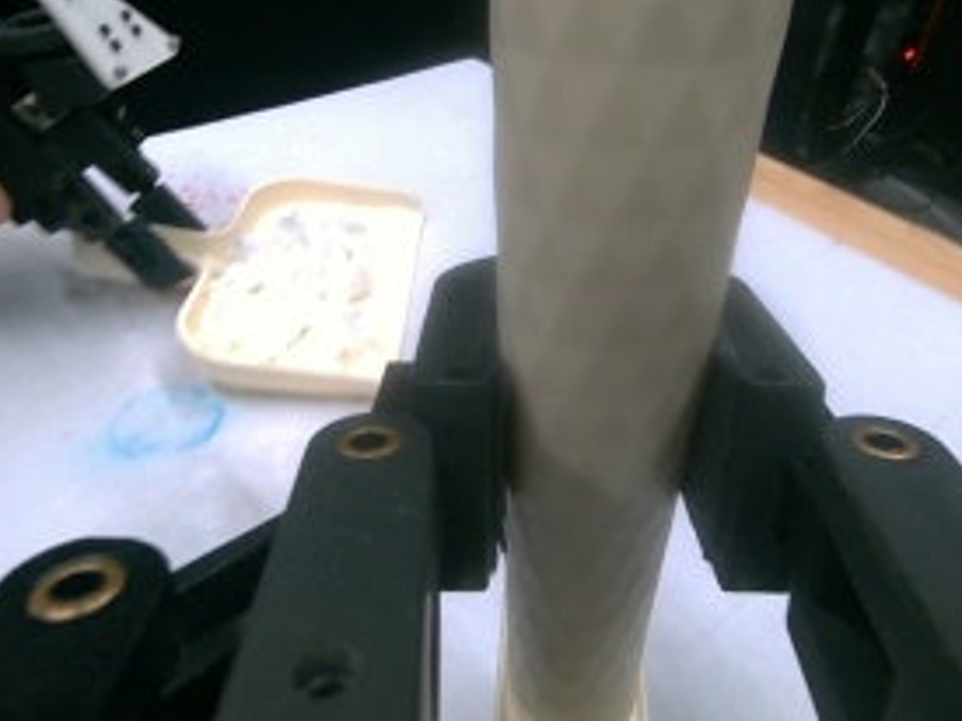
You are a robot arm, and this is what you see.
What width must the gripper clear to close on the dustpan?
about 11.3 centimeters
